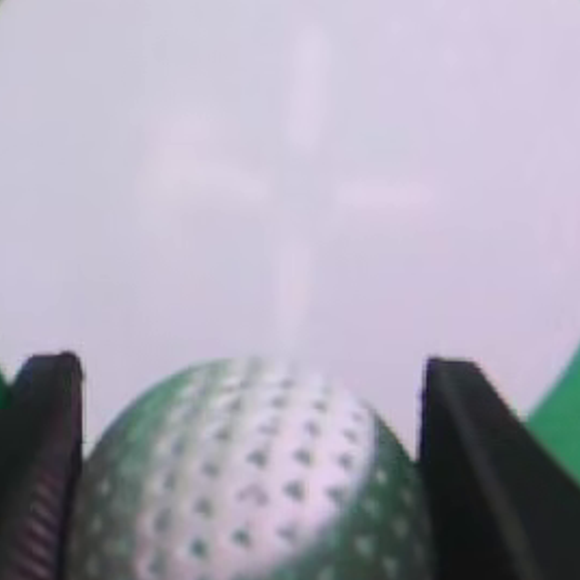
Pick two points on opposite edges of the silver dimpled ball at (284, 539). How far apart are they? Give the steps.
Actual size: about 3.4 cm
Endpoints: (70, 539), (427, 539)
Apparent size = 427 - 70 = 357 px
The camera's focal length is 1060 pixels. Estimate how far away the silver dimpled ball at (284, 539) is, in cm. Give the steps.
Depth = focal length * actual size / apparent size = 1060 * 3.4 / 357 = 10.1 cm
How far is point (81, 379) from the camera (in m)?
0.11
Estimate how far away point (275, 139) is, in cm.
19.3
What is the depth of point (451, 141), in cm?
19.3
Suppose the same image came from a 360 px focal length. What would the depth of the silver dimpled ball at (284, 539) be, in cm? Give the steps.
Depth = focal length * actual size / apparent size = 360 * 3.4 / 357 = 3.4 cm
